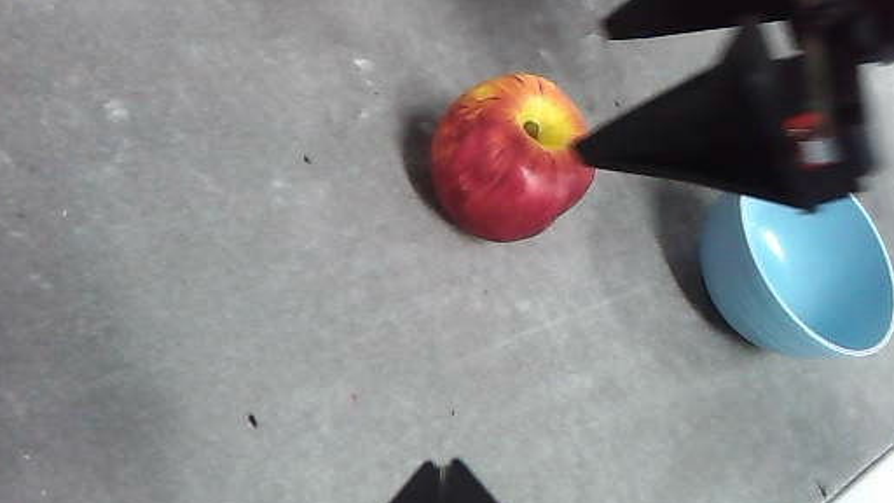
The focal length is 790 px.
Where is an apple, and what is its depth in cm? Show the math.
Pixel: (510, 156)
Endpoints: (444, 210), (573, 105)
Size in pixels = sqrt((573 - 444)^2 + (210 - 105)^2) = 166 px
Real size: about 7.9 cm
Depth = focal length * real size / size in pixels = 790 * 7.9 / 166 = 37.6 cm
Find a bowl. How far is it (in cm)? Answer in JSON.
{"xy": [798, 278], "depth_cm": 49.0}
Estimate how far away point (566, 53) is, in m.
0.48
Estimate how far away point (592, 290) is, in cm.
41.9
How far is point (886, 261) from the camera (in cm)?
46.1
